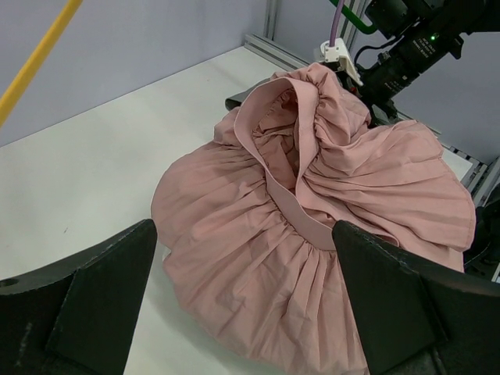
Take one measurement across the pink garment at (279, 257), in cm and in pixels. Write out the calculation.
Real span ~ 33.4 cm
Edges: (210, 334), (403, 122)
Apparent span = sqrt((403 - 210)**2 + (334 - 122)**2) = 287 px
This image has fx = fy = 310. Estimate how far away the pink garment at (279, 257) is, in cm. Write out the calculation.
Depth = focal length * real span / apparent span = 310 * 33.4 / 287 = 36.1 cm
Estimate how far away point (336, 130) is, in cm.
29.7
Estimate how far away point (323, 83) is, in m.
0.286
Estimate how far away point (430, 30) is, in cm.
36.5
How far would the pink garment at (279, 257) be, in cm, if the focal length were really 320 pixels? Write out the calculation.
Depth = focal length * real span / apparent span = 320 * 33.4 / 287 = 37.2 cm
